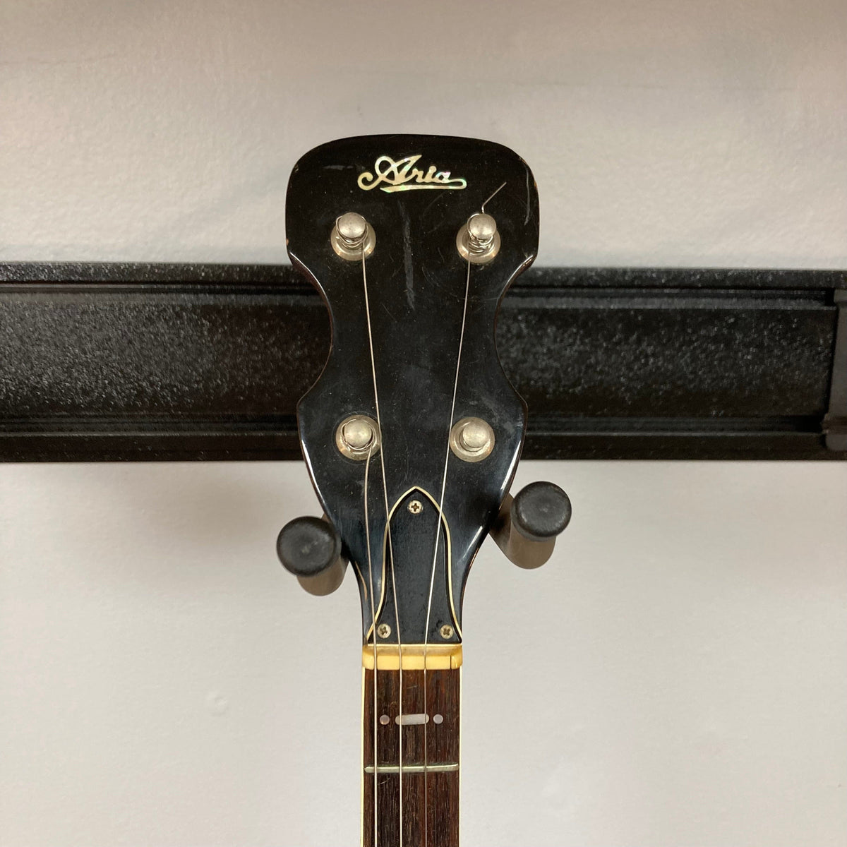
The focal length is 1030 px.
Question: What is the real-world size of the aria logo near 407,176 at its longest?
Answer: 35 mm

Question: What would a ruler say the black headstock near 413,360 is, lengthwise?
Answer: 164 mm

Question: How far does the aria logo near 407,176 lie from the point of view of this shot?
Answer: 336 mm

